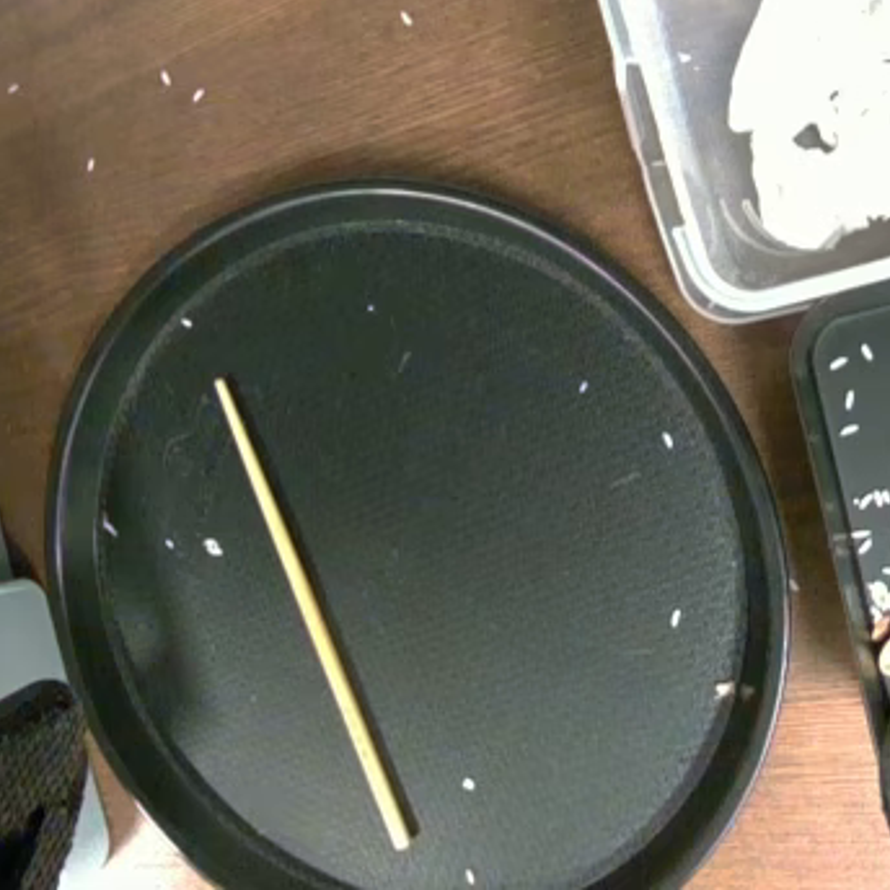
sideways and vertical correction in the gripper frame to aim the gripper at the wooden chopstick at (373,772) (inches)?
2.1 inches to the left / 9.8 inches down
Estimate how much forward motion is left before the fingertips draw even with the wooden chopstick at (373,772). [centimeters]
22.5 centimeters
